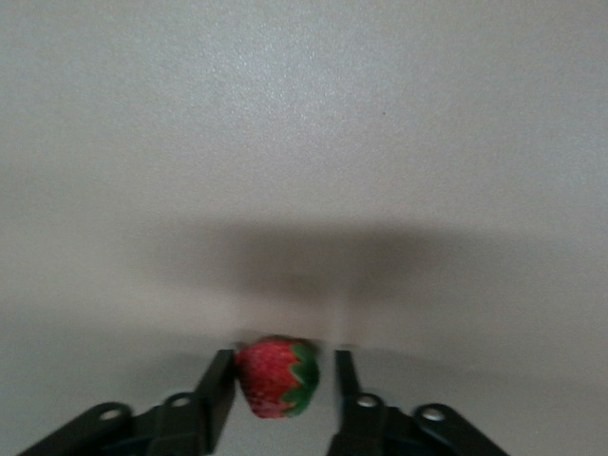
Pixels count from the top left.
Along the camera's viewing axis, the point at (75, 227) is 16 cm out.
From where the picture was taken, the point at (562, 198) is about 15 cm away.
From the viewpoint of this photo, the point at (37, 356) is 17 cm away.
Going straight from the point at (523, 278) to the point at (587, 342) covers 4 cm.
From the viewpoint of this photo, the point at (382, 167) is 15 cm away.
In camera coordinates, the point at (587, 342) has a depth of 16 cm.
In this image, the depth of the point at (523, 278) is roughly 16 cm.
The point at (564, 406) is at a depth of 17 cm.
